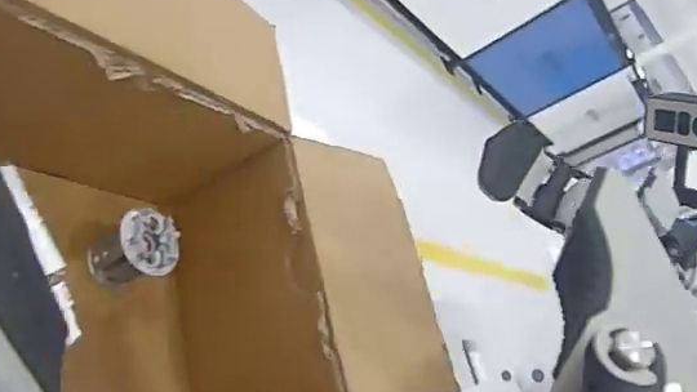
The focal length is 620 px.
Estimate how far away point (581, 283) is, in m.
0.105
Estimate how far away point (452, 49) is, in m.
4.459
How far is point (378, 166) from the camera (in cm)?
58.9
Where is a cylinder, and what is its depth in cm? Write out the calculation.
Location: (141, 246)
Opposite edges: (88, 255), (178, 236)
Size in the image = √((178 − 88)² + (255 − 236)²) = 92 px
Real size ≈ 7.5 cm
Depth = focal length × real size / size in the image = 620 × 7.5 / 92 = 50.5 cm
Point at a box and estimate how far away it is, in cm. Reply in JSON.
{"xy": [101, 67], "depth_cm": 40.8}
